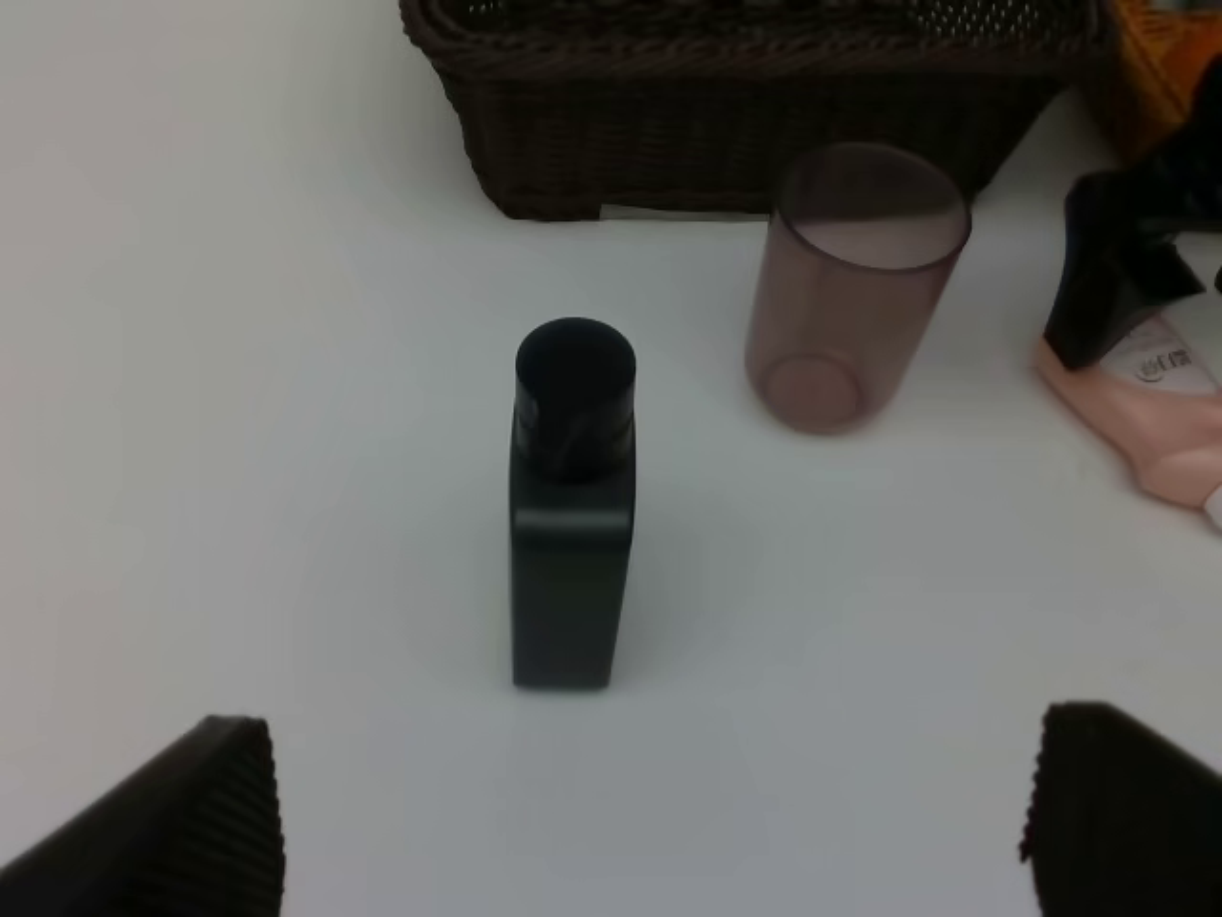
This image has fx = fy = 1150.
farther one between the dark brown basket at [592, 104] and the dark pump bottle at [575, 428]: the dark brown basket
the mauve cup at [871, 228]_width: 6 cm
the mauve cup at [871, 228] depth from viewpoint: 42 cm
